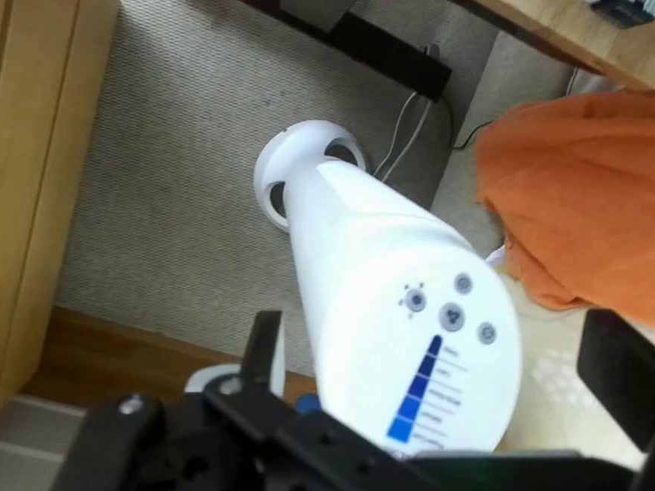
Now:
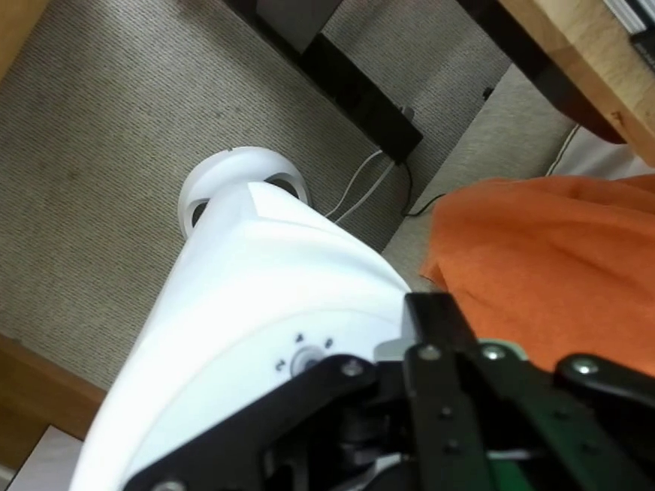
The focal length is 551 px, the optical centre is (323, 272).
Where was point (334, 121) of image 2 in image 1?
[368, 77]
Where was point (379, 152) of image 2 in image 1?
[414, 94]
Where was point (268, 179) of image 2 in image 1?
[327, 148]
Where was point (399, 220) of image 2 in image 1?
[448, 153]
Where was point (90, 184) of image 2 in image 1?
[180, 192]
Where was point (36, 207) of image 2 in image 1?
[144, 223]
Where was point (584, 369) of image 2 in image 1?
on the gripper
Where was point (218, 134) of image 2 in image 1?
[272, 119]
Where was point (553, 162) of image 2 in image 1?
[571, 75]
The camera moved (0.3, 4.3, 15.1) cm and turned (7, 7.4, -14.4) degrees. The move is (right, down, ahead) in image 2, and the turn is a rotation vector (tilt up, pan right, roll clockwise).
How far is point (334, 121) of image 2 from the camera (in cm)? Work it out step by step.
Match in image 1: (368, 77)
Lens distortion: small
With the camera's turn undone = (368, 77) rotated by (-7, -7.4, 14.4) degrees = (334, 158)
Disparity in y = 158 - 121 = 37 px
Pixels from centre = 158 - 272 = -114 px
Depth = (focal length × move down - pixels from centre × move ahead) / disparity = (551 × 4.3 - (-114) × 15.1) / 37 = (2369.3 - (-1721.4)) / 37 = 4090.7 / 37 = 110.6 cm
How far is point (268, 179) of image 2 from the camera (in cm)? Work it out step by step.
Match in image 1: (327, 148)
Lens distortion: small
With the camera's turn undone = (327, 148) rotated by (-7, -7.4, 14.4) degrees = (279, 212)
Disparity in y = 212 - 179 = 33 px
Pixels from centre = 212 - 272 = -60 px
Depth = (focal length × move down - pixels from centre × move ahead) / disparity = (551 × 4.3 - (-60) × 15.1) / 33 = (2369.3 - (-906)) / 33 = 3275.3 / 33 = 99.3 cm
